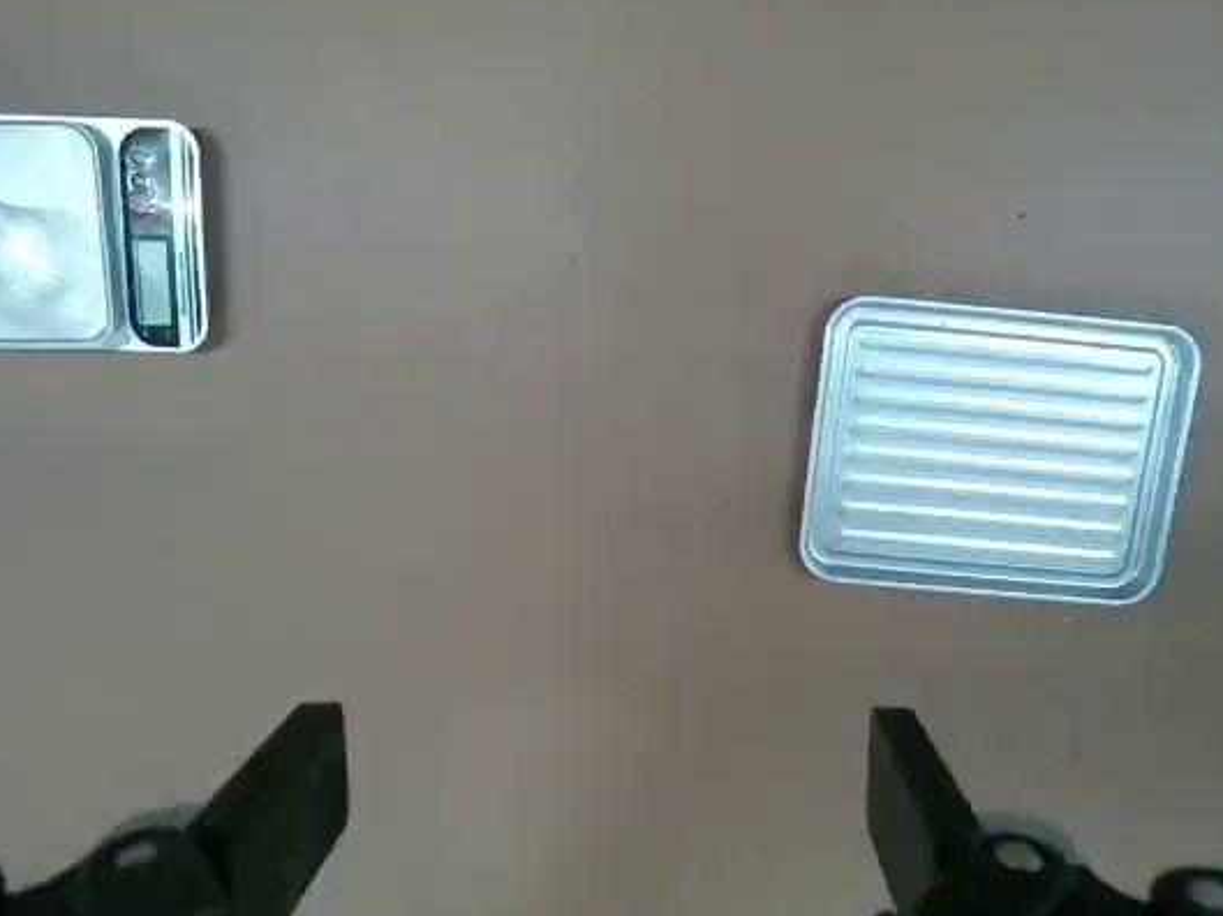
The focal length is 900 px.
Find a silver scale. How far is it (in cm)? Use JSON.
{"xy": [58, 223], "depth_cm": 58.1}
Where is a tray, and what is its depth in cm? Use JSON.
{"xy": [997, 452], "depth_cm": 62.1}
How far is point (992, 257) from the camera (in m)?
0.601
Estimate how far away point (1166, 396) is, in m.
0.612
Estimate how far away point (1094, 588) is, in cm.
63.5
